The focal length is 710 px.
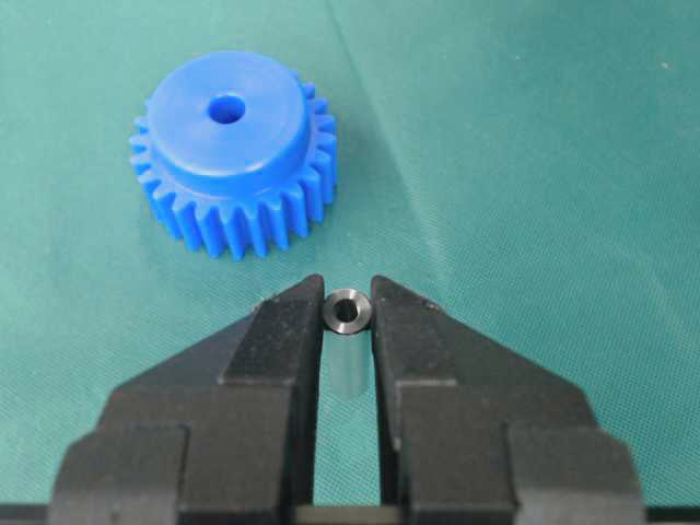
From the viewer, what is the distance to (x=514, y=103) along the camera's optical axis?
0.318 meters

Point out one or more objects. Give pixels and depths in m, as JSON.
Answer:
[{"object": "shaft", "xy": [350, 310], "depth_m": 0.162}]

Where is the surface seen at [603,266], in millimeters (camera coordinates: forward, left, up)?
(279, -101, 3)

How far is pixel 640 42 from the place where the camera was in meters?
0.334

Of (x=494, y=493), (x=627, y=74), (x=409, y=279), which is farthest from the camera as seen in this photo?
(x=627, y=74)

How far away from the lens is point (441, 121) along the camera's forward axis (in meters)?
0.313

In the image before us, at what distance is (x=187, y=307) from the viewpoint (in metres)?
0.271

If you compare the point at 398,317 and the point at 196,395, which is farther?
the point at 398,317

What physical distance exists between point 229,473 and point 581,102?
28.5 cm

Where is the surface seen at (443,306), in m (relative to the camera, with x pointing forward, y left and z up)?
(0.271, -0.037, -0.013)

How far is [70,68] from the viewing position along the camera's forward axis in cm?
32.8

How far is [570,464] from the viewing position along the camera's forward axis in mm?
80

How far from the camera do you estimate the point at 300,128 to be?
25.8 centimetres

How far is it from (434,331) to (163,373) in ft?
0.143

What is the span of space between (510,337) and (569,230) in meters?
0.055

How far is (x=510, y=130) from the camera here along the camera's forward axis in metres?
0.310

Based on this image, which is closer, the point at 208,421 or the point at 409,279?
the point at 208,421

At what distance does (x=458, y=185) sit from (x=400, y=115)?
0.044 metres
